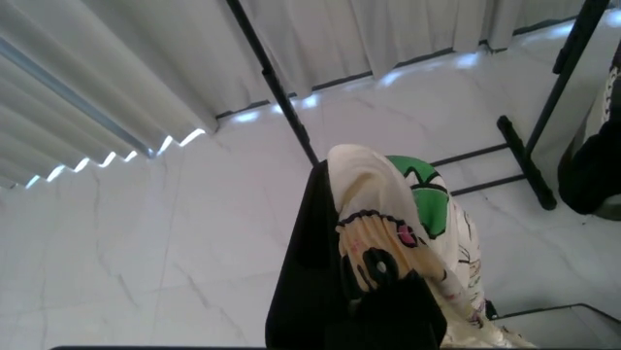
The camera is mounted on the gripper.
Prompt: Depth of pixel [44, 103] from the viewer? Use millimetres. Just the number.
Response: 1455

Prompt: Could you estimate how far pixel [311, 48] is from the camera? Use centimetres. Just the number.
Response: 149.8

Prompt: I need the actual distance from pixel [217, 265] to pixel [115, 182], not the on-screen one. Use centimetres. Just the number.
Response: 90.0

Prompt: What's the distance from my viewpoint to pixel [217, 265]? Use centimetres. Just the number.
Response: 133.4

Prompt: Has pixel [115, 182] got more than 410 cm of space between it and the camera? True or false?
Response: False

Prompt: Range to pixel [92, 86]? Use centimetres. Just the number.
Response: 139.8

